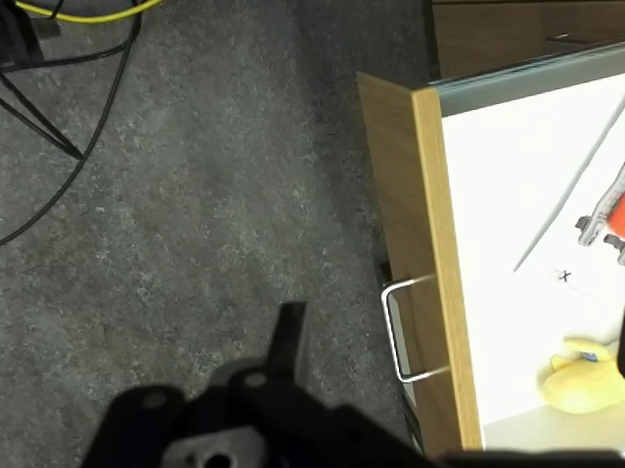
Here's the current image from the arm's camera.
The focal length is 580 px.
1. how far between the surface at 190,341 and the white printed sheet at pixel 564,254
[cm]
97.2
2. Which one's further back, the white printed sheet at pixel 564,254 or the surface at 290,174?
surface at 290,174
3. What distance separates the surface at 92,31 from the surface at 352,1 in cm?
48.5
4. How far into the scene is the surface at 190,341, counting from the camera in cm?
134.7
